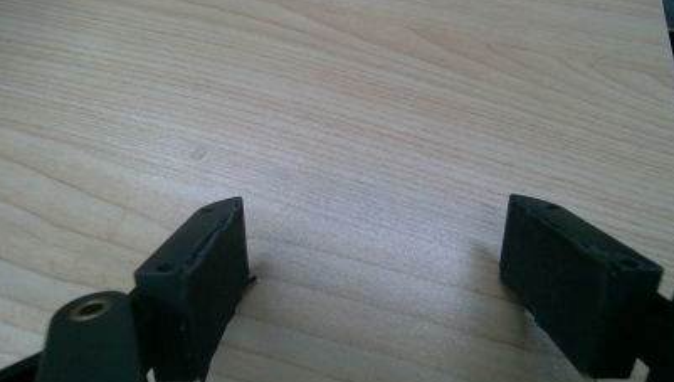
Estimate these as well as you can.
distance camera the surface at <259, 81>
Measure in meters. About 0.142 m
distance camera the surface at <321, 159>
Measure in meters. About 0.123 m
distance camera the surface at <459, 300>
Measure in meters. About 0.099 m
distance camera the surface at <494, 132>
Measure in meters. About 0.128 m
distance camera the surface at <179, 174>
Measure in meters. About 0.121 m
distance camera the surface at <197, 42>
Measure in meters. About 0.154 m
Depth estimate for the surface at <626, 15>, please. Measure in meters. About 0.158 m
